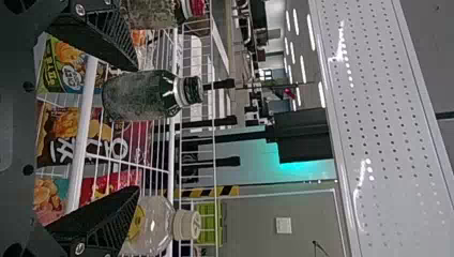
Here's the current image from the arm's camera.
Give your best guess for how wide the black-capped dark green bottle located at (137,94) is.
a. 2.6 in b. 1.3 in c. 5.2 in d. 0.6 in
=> a. 2.6 in
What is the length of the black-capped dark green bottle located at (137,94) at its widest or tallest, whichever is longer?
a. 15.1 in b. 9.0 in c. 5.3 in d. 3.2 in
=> c. 5.3 in
